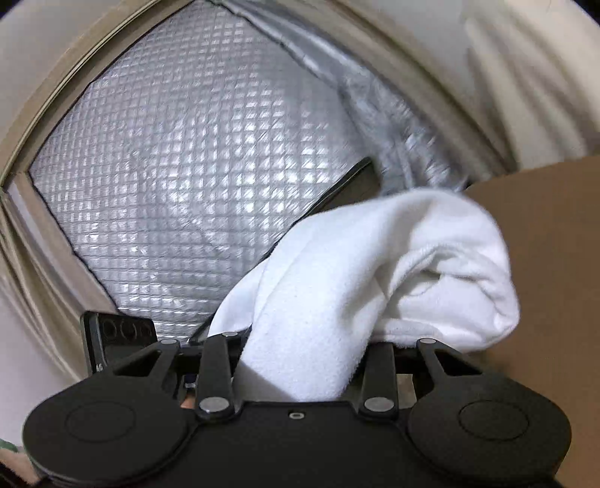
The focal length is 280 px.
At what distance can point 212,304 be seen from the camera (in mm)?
1066

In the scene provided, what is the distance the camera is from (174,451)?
0.130 ft

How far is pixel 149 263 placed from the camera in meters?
1.046

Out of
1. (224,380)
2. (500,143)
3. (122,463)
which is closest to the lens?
(122,463)

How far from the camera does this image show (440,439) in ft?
0.135

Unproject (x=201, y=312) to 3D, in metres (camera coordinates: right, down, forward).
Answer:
(-0.382, 0.224, 1.068)

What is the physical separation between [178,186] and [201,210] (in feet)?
0.468

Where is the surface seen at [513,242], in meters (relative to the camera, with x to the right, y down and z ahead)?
(0.430, -0.029, 0.430)

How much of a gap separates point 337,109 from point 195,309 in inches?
39.60

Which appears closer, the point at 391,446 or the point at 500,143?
the point at 391,446

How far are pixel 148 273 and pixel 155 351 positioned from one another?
3.680ft

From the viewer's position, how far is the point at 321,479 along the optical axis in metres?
0.036

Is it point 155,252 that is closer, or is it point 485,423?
point 485,423

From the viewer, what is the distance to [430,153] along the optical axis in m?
1.028

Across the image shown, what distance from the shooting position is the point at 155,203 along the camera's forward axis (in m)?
1.021

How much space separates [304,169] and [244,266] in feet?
1.412

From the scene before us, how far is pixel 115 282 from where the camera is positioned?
1.039m

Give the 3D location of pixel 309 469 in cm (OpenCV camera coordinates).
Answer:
(0.2, 3.7, 3.9)

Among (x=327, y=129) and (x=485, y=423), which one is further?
(x=327, y=129)

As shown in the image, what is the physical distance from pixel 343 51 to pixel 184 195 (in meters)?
0.975

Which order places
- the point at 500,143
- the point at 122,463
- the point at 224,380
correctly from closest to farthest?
1. the point at 122,463
2. the point at 224,380
3. the point at 500,143

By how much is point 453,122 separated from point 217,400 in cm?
126.5

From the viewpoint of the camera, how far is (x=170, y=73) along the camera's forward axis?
3.183ft
